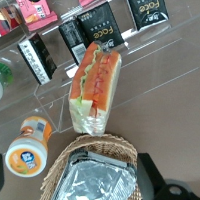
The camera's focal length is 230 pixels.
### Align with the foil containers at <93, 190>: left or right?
It's right for the foil containers at <93, 190>.

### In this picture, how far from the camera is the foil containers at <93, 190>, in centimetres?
About 53.7 cm.

